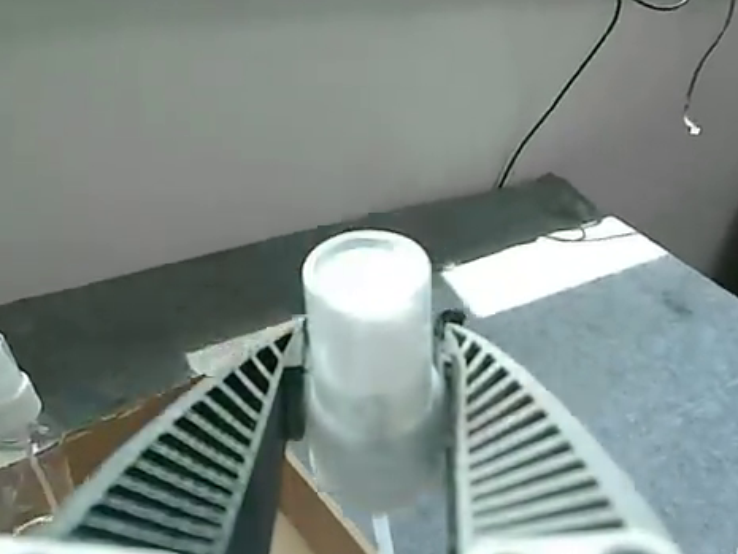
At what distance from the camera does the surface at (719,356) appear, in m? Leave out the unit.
0.61
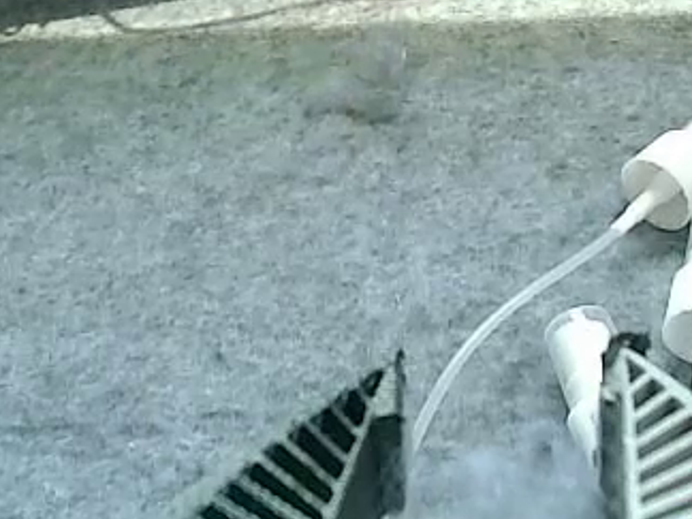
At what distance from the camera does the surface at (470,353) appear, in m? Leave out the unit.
0.25
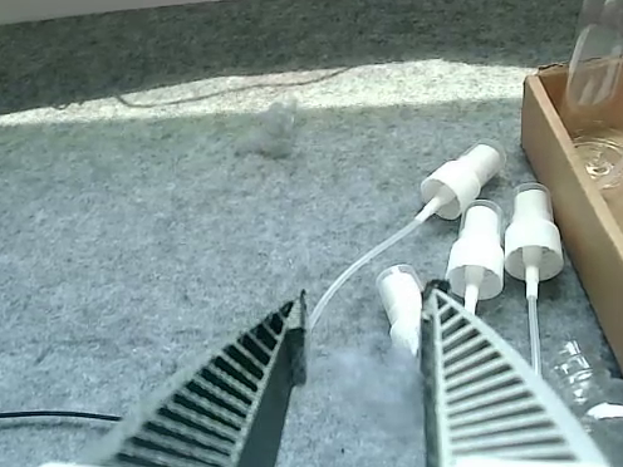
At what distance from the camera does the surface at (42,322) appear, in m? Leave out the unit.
0.27
